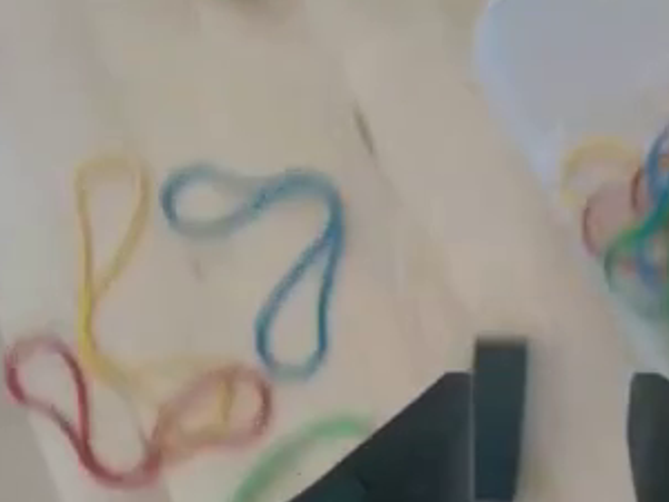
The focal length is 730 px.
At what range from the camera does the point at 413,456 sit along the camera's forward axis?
0.077 metres

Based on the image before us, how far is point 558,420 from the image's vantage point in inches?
9.64

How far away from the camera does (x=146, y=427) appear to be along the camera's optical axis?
30.9cm

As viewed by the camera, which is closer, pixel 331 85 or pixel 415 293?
pixel 415 293

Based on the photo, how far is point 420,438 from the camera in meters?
0.082

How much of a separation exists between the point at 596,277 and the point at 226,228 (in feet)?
0.505

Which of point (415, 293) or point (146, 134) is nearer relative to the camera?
point (415, 293)

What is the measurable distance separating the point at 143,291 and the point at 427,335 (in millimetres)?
126

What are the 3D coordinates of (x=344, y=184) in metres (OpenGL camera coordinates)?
(0.005, 0.027, -0.301)

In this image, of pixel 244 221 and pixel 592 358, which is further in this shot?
pixel 244 221

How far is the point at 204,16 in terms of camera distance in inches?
13.71

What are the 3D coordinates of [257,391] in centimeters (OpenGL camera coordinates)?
(-2.9, -5.6, -29.3)

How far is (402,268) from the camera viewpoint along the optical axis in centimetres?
28.2

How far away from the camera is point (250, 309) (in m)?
0.303

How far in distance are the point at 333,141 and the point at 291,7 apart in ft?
0.221

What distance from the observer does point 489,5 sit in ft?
0.969

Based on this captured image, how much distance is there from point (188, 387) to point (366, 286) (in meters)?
0.085
